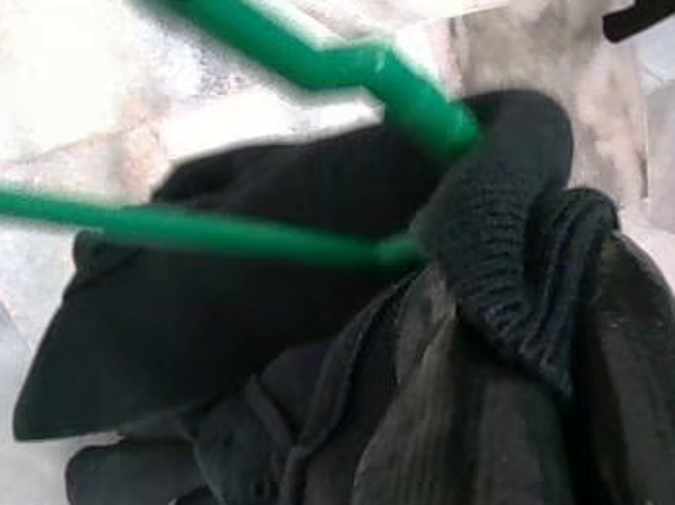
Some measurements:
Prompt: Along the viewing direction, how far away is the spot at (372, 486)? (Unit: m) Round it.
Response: ~0.06 metres

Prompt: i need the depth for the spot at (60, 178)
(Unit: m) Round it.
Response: ~0.79 metres

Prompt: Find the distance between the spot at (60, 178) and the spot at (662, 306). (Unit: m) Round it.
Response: ~0.77 metres

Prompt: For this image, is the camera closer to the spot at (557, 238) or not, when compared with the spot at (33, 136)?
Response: Yes

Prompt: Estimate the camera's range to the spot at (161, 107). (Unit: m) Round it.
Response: ~0.84 metres

